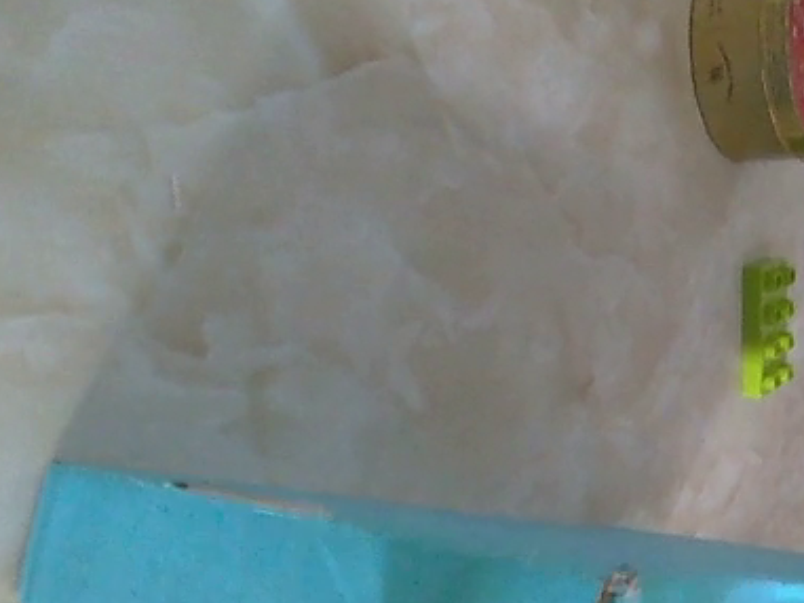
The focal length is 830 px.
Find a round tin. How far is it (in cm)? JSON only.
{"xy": [781, 28], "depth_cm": 30.3}
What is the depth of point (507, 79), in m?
0.248
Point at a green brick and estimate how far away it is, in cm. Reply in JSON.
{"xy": [769, 327], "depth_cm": 39.7}
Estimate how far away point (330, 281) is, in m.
0.208
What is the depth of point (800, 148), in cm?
33.7
